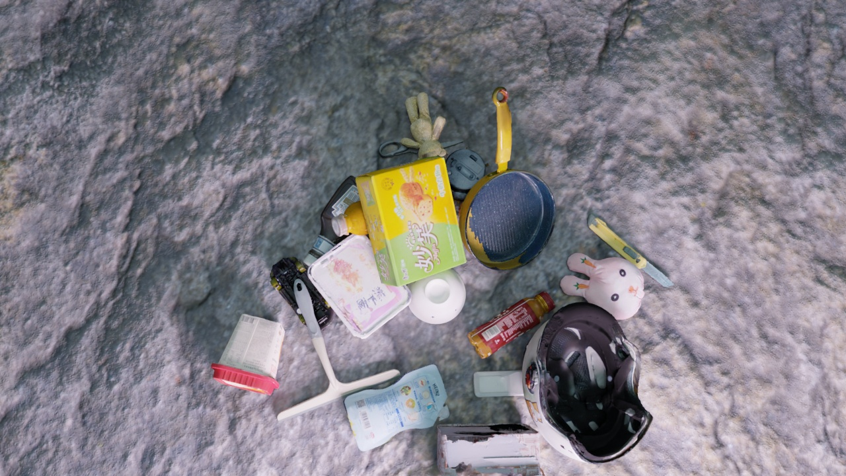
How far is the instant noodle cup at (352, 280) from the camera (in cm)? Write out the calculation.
Edge pixels: (331, 249), (387, 321)
Physical size ≈ 17.6 cm
Size in the image = √((387 − 331)² + (321 − 249)²) = 91 px
Focal length ≈ 610 px
Distance = focal length × physical size ÷ size in the image = 610 × 17.6 ÷ 91 = 118.0 cm
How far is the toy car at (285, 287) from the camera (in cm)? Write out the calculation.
Edge pixels: (277, 261), (327, 324)
Physical size ≈ 15.4 cm
Size in the image = √((327 − 277)² + (324 − 261)²) = 80 px
Distance = focal length × physical size ÷ size in the image = 610 × 15.4 ÷ 80 = 117.4 cm
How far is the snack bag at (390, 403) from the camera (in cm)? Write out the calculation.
Edge pixels: (350, 425), (445, 389)
Physical size ≈ 19.1 cm
Size in the image = √((445 − 350)² + (425 − 389)²) = 102 px
Distance = focal length × physical size ÷ size in the image = 610 × 19.1 ÷ 102 = 114.2 cm
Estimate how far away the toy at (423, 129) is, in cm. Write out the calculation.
Edge pixels: (423, 92), (423, 158)
Physical size ≈ 13.2 cm
Size in the image = 158 − 92 = 66 px
Distance = focal length × physical size ÷ size in the image = 610 × 13.2 ÷ 66 = 122.0 cm
